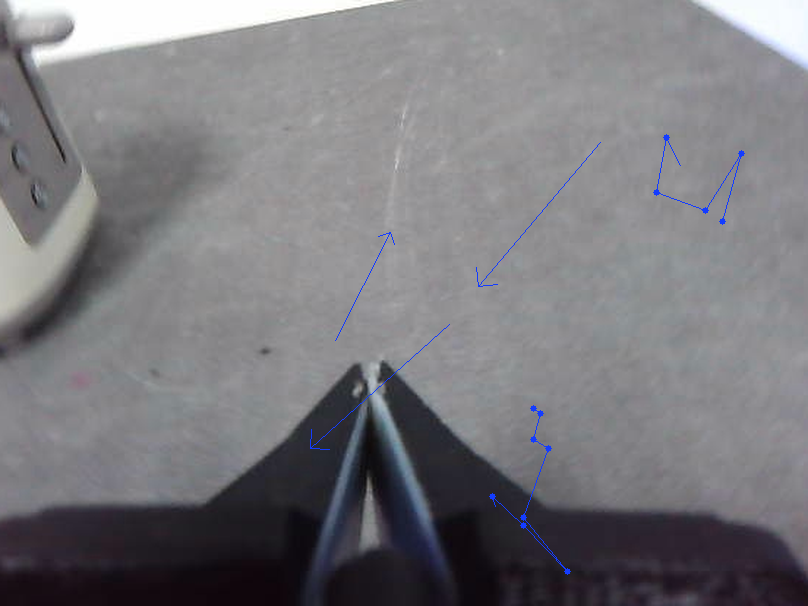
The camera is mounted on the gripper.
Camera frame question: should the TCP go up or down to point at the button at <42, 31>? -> Should be up.
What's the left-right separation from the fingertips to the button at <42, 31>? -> 16.2 cm left, more or less.
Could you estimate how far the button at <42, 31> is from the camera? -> Somewhere near 32.7 cm.
